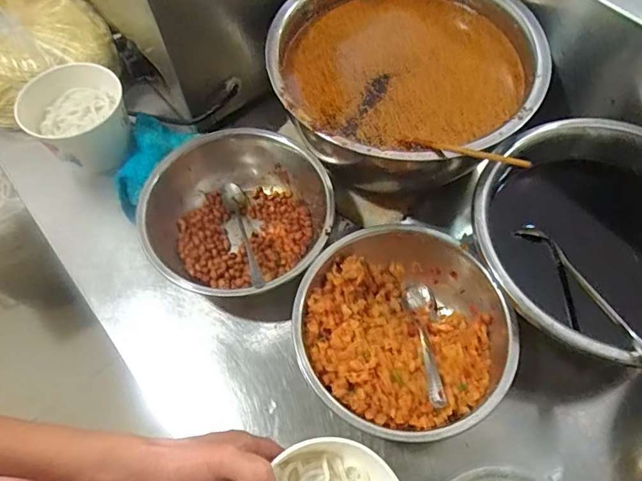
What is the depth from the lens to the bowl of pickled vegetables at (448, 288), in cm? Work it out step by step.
Edges: (291, 333), (518, 333)
Real size parallel to the image plane ≈ 23.7 cm
Apparent size = 518 - 291 = 227 px
Focal length ≈ 470 px
Depth = focal length · real size / apparent size = 470 · 23.7 / 227 = 49.1 cm
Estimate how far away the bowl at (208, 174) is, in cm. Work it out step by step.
Edges: (135, 211), (334, 211)
Real size parallel to the image plane ≈ 23.5 cm
Apparent size = 334 - 135 = 199 px
Depth = focal length · real size / apparent size = 470 · 23.5 / 199 = 55.5 cm
